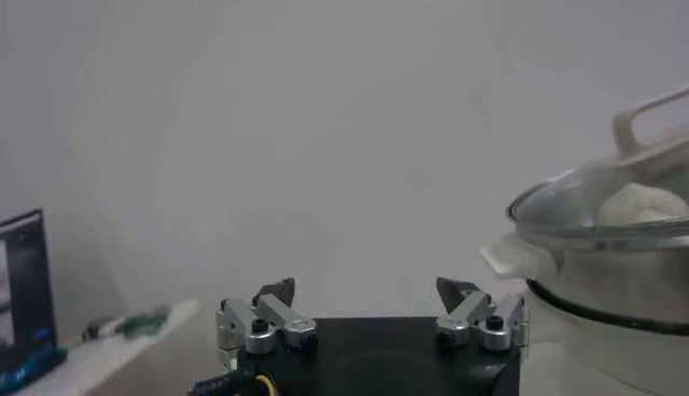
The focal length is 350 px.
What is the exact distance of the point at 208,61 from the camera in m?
0.665

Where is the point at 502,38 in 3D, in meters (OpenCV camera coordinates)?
(0.260, -0.274, 0.590)

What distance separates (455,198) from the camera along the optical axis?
0.628 meters

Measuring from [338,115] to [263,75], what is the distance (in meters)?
0.160

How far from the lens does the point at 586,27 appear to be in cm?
57.1

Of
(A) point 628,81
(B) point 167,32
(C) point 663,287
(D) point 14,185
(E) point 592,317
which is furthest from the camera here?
(D) point 14,185

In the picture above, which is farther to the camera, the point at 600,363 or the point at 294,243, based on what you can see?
the point at 294,243

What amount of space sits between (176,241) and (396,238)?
17.33 inches

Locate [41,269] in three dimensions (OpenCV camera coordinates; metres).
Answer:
(-0.548, 0.122, 0.626)

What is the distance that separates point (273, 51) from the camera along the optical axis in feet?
2.118

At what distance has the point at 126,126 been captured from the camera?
0.700 m

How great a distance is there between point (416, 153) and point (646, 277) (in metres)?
0.441

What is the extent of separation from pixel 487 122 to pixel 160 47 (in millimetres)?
624

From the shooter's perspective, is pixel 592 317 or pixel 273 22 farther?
pixel 273 22

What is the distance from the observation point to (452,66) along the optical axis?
1.984 ft

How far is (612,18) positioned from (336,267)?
62.3 centimetres

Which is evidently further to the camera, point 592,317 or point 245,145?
point 245,145

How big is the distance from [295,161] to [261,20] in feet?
0.867

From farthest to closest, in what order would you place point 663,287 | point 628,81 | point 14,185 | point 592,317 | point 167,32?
point 14,185
point 167,32
point 628,81
point 592,317
point 663,287

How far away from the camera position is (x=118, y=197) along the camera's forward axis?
0.718 metres

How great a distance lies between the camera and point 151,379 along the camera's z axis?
2.454 feet

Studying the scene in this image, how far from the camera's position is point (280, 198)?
671 millimetres

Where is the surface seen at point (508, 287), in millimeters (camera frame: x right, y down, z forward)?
(290, 156, 635)
